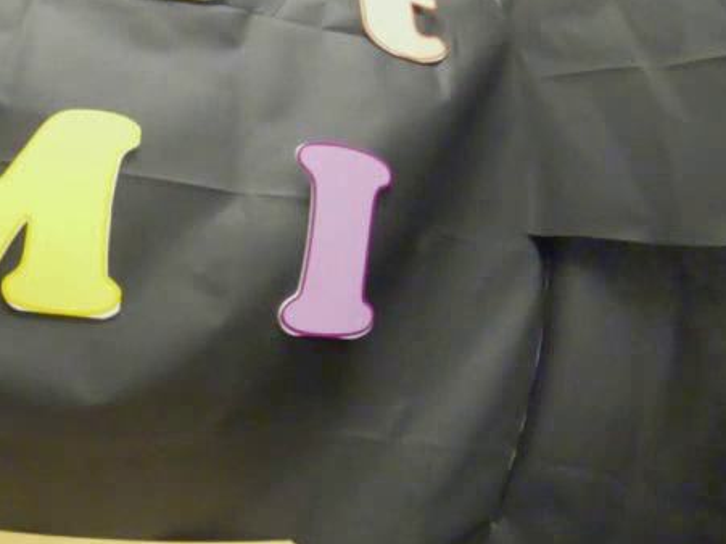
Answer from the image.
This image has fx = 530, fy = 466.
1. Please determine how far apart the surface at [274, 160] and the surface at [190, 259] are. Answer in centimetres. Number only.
21
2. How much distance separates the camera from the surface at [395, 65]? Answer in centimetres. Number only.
88
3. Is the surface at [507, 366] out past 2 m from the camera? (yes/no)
no
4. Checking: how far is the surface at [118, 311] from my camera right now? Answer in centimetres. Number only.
59
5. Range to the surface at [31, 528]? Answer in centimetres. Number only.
52
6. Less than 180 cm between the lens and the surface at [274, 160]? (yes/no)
yes
